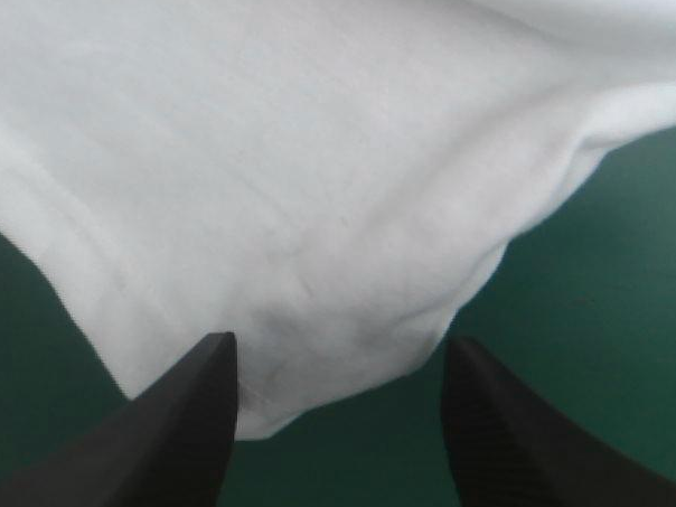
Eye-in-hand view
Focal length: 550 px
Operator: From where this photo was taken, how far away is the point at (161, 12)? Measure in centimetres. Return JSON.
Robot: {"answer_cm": 12.0}
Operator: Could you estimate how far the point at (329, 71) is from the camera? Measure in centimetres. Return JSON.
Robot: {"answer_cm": 12.0}
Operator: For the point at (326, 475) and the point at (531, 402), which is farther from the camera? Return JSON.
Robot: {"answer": "point at (326, 475)"}
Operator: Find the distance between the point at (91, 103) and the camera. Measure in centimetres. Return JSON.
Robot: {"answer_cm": 13.1}
